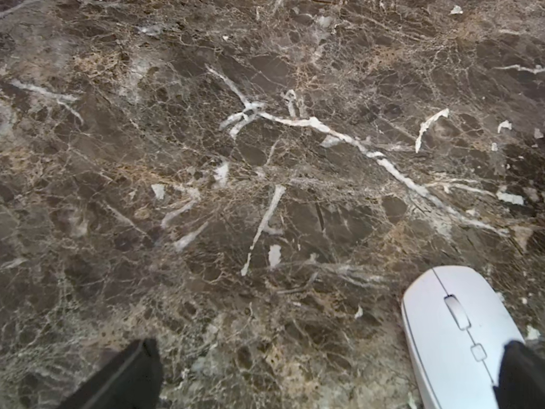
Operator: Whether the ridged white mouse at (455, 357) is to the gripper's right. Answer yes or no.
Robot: yes
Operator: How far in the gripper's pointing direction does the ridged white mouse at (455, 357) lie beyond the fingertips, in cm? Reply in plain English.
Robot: Along the tool axis, the ridged white mouse at (455, 357) sits beyond the tool tip by 5.3 centimetres.
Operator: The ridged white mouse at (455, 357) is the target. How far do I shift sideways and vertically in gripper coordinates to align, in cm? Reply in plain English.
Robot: To line the gripper up with the ridged white mouse at (455, 357) in its own frame, it should move 6.4 centimetres to the right and 7.4 centimetres down.
